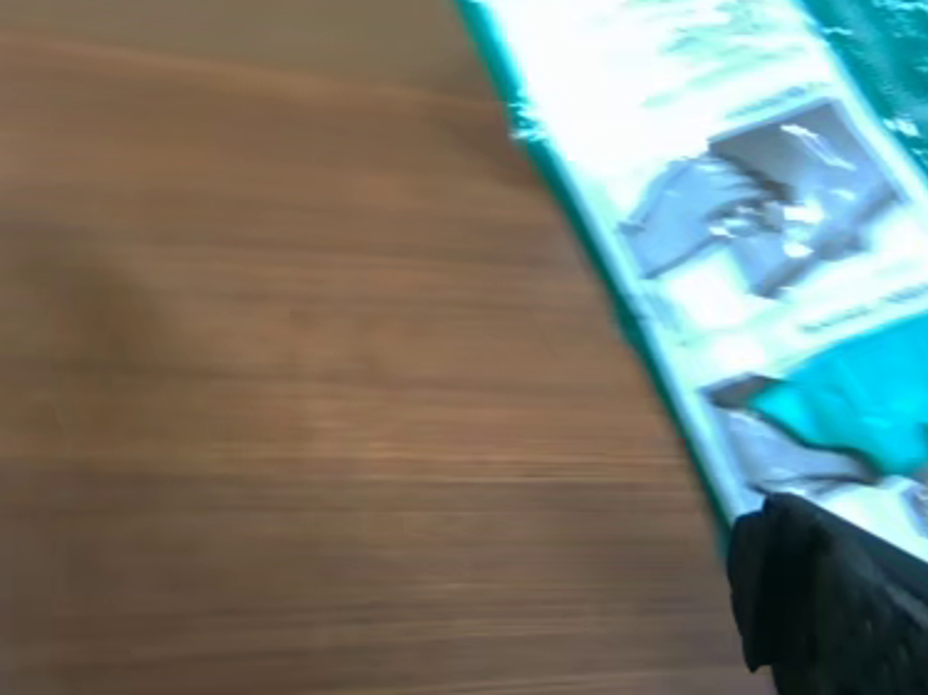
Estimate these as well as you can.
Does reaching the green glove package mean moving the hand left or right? right
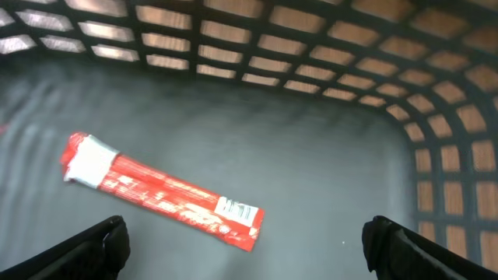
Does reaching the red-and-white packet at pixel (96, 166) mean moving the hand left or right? left
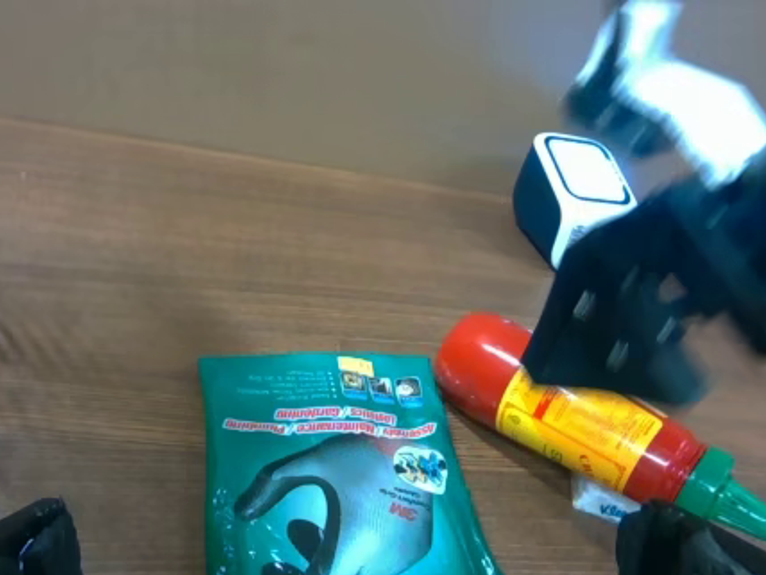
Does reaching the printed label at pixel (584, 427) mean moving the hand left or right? right
